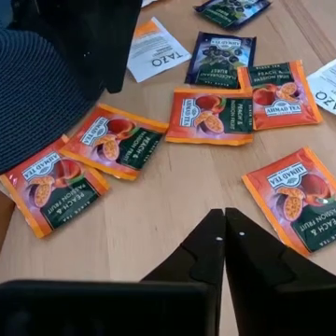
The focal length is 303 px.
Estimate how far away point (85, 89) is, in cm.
25.2
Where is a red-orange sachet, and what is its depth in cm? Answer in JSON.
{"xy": [306, 198], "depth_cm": 22.9}
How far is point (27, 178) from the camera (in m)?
0.25
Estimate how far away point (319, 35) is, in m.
0.33
